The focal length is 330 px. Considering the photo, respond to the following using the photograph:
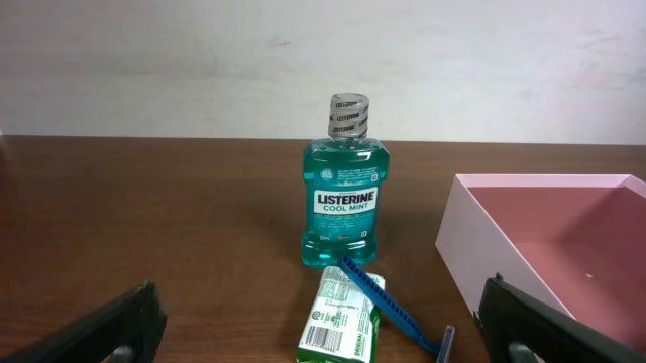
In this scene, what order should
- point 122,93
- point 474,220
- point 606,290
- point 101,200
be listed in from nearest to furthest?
point 474,220 < point 606,290 < point 101,200 < point 122,93

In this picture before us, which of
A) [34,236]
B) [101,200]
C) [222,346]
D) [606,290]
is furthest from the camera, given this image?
[101,200]

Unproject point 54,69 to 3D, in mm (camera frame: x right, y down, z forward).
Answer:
(-459, -193, 552)

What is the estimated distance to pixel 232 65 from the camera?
0.559 m

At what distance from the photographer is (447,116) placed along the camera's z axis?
0.621 m

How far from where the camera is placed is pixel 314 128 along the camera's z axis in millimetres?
626

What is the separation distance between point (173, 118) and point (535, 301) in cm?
63.9

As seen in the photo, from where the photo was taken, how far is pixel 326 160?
27.1cm

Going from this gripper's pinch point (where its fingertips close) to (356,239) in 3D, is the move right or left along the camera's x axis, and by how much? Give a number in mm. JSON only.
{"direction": "right", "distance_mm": 32}

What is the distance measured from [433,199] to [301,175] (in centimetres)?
19.6

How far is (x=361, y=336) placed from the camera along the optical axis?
0.790 feet

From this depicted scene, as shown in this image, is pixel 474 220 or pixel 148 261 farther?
pixel 148 261

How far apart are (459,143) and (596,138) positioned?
28.7 centimetres

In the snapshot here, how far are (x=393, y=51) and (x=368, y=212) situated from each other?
364 millimetres

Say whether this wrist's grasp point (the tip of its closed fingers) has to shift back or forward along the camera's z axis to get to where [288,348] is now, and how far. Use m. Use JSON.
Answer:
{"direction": "forward", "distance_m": 0.165}

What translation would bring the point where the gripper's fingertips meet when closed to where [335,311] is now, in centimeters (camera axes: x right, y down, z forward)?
(1.0, 6.7, 16.0)

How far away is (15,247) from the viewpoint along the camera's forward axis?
34.7 cm

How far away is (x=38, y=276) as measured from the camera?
31.3 centimetres

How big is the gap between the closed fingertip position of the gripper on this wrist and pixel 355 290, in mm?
188

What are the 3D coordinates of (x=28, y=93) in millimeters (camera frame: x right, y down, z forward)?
(-519, -157, 571)

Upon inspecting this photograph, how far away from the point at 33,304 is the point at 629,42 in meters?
0.900

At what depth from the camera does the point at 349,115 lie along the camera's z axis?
25.9 cm

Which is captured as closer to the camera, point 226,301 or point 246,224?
point 226,301

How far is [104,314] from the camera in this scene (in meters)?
0.073

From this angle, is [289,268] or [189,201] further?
[189,201]

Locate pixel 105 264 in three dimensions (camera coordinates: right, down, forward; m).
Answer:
(-0.221, 0.084, 0.329)

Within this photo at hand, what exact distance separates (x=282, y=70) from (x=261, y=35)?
6.3 centimetres
